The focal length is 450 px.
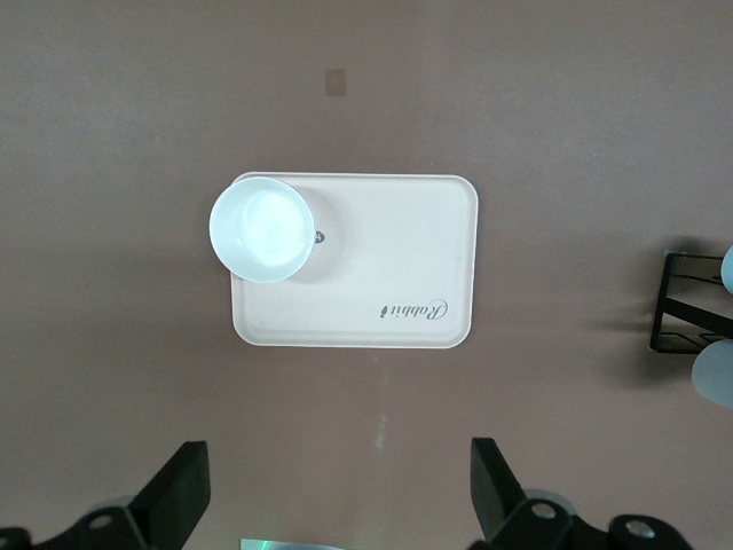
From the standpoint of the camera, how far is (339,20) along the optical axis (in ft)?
1.671

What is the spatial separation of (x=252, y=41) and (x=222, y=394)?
447mm

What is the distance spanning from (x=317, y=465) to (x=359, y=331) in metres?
0.207

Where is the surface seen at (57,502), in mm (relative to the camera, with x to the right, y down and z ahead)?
(-451, 321, 636)

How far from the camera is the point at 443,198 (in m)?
0.548

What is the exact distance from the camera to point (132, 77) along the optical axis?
522 mm

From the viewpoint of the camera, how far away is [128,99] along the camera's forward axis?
0.527m

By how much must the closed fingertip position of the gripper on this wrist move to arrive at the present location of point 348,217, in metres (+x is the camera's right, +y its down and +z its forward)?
(-0.016, -0.140, 0.389)

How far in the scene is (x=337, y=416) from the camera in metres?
0.608

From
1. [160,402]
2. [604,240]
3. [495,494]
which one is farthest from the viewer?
[160,402]

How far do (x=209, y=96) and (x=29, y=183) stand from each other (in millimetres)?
253

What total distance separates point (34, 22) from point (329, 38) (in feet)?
1.117

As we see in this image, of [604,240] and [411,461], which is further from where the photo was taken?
[411,461]

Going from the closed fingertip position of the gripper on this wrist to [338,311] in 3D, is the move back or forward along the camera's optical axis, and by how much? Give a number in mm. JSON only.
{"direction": "forward", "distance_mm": 413}

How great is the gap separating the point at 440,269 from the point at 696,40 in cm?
39.6

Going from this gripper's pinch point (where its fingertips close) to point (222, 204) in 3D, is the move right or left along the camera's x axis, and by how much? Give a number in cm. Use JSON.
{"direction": "left", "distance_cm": 15.6}

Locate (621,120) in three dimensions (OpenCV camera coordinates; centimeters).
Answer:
(30.3, -19.2, 53.0)

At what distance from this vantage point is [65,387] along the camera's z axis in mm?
600

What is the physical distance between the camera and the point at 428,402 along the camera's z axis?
60.3 cm

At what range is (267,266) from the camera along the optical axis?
543 mm

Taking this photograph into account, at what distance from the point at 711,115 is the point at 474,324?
0.379m

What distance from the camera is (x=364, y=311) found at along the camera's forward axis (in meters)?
0.577

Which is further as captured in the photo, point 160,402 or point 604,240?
point 160,402

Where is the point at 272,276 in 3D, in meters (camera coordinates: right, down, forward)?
(-0.115, -0.004, 0.522)

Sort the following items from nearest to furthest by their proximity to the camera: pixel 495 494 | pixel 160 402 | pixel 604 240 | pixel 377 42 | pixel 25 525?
1. pixel 495 494
2. pixel 377 42
3. pixel 604 240
4. pixel 160 402
5. pixel 25 525

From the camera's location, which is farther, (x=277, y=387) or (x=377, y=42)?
(x=277, y=387)

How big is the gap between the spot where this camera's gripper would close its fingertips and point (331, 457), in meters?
0.494
